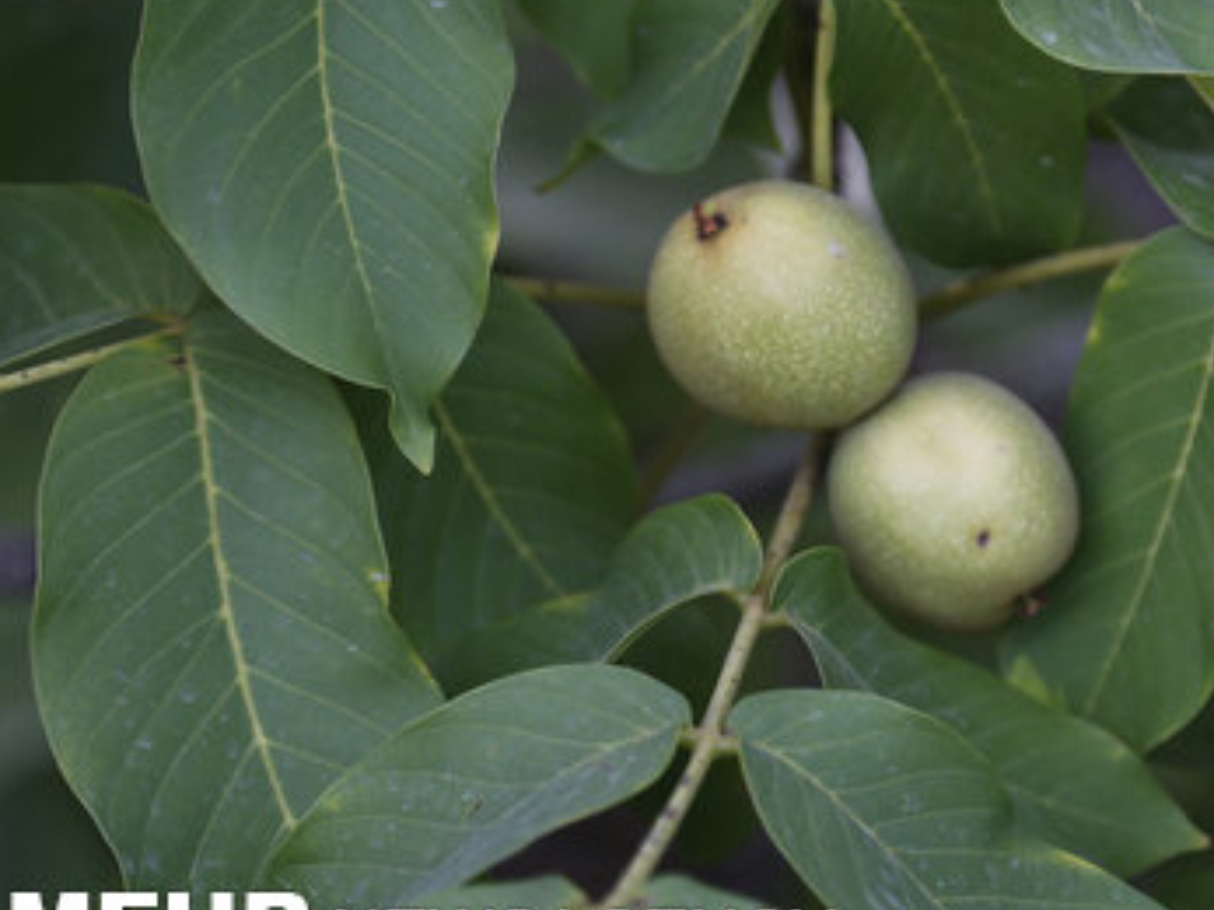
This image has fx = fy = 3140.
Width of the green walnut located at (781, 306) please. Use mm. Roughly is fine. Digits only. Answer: 42
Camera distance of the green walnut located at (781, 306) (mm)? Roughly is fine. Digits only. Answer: 528
